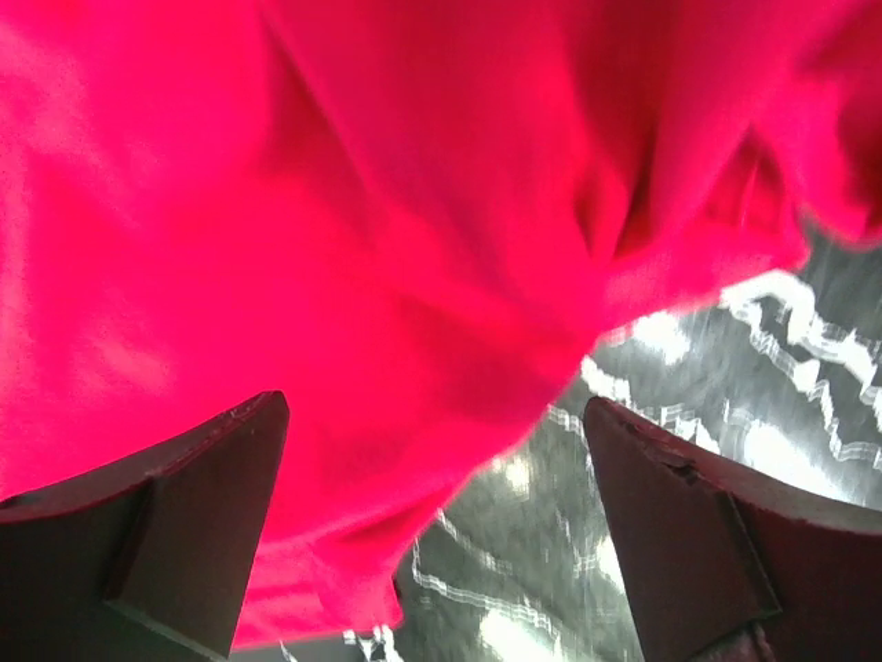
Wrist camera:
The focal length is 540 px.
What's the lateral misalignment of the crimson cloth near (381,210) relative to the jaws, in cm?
left: 1.6 centimeters
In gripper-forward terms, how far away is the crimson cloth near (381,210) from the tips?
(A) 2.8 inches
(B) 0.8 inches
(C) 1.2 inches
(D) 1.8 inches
D
